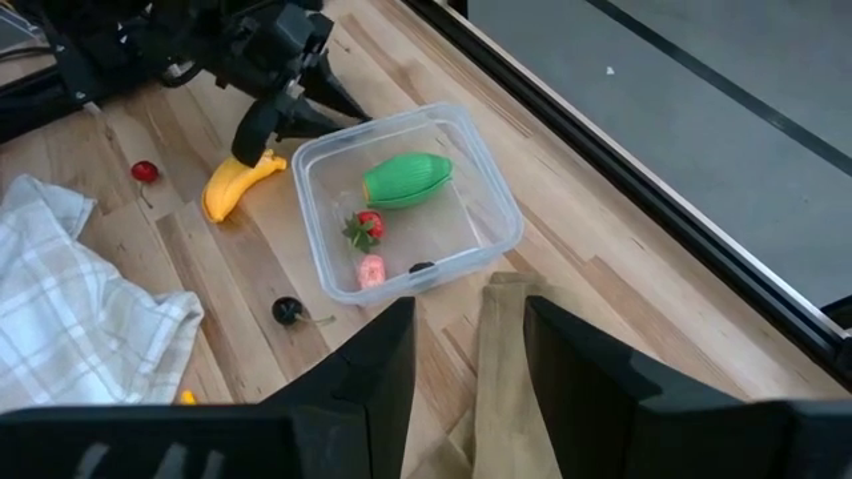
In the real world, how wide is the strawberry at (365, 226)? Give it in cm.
~3.7 cm
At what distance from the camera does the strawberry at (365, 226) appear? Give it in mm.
~394 mm
